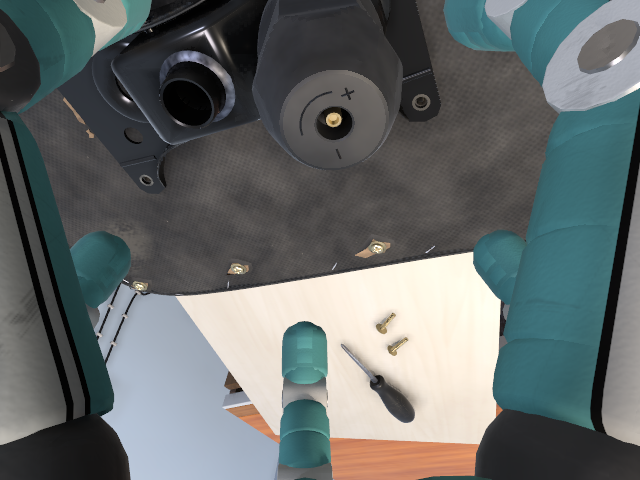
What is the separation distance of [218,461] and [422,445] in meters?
0.657

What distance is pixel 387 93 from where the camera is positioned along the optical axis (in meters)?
0.179

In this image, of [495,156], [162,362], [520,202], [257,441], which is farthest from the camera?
[257,441]

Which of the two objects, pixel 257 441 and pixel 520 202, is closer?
pixel 520 202

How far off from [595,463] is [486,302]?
1.850 ft

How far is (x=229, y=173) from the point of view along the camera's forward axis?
39.5 centimetres

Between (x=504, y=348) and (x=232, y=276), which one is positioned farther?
(x=232, y=276)

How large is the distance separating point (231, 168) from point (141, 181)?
0.087m

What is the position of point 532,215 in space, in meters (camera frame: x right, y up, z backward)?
(0.026, 0.003, -0.057)

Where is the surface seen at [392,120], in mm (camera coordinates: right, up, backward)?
(29, 49, -188)

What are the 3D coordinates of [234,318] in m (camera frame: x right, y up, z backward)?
(-0.125, -0.115, -0.675)

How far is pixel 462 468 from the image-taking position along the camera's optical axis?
1.006 meters

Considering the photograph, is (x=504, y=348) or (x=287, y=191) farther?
(x=287, y=191)

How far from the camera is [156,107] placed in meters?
0.293

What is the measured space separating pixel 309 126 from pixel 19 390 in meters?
0.156

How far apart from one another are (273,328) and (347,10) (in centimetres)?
54.6

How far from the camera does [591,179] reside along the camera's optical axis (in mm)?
50

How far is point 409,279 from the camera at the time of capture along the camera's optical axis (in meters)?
0.559

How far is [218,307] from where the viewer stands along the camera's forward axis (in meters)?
0.660

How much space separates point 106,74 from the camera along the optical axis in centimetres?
33.8

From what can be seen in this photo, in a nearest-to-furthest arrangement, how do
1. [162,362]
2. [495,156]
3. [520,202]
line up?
[495,156]
[520,202]
[162,362]

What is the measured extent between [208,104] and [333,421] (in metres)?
0.736

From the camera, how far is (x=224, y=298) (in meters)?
0.642
